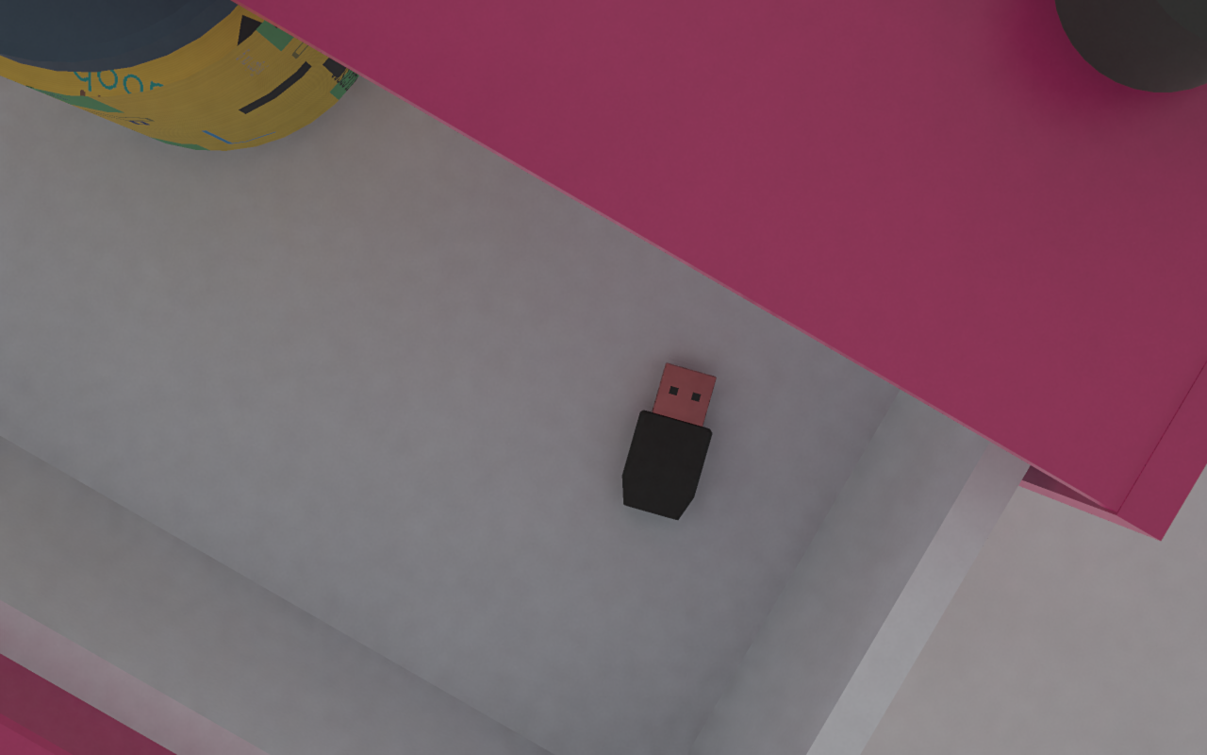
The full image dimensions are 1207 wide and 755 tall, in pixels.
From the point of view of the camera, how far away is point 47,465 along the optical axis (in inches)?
15.34

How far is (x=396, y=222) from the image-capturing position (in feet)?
1.280

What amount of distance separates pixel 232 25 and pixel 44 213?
12.2 centimetres

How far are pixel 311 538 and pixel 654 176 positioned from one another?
6.80 inches

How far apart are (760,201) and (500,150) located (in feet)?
0.130

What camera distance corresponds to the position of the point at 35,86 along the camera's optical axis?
292 mm

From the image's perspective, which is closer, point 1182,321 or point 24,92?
point 1182,321

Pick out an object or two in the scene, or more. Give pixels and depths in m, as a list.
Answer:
- plug [669,444]: 0.383 m

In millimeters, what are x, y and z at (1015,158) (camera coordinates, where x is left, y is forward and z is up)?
(-62, 252, 33)

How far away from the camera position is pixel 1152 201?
0.828ft

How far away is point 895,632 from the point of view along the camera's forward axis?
28.9 cm

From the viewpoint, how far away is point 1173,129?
9.93 inches

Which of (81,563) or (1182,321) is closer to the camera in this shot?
(1182,321)

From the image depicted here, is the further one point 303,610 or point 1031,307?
point 303,610

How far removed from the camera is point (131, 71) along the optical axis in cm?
28.9

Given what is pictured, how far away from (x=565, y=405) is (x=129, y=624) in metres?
0.117

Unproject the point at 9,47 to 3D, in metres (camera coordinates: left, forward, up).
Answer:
(0.096, 0.273, 0.053)

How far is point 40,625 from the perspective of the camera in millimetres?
289
